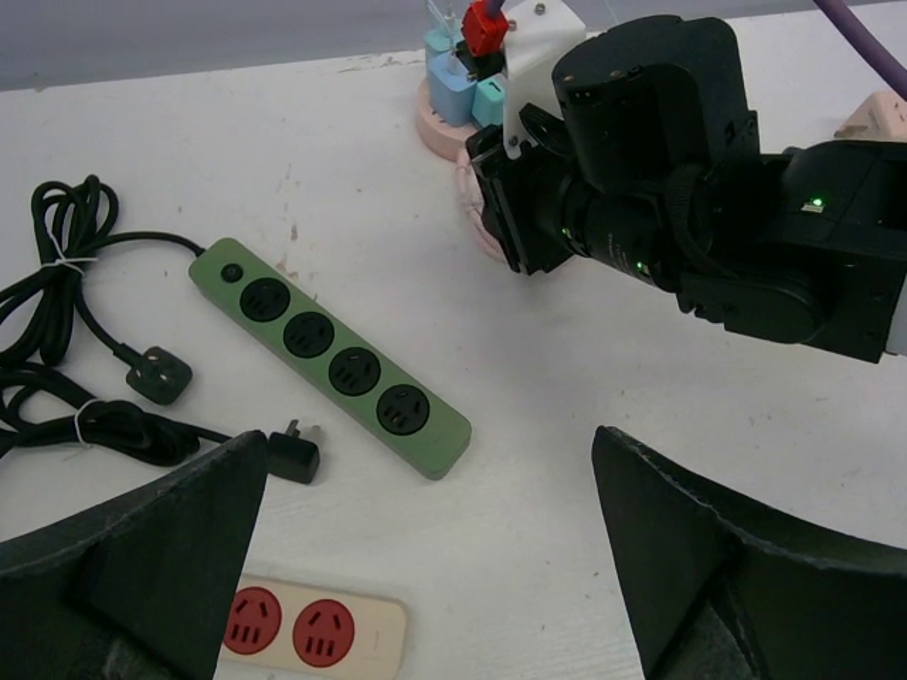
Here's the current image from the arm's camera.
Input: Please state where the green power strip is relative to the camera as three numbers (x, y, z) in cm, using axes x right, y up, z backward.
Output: (-9.0, -2.1, -38.7)
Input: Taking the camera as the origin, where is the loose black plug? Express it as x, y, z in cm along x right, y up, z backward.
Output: (-11.2, -7.2, -36.3)
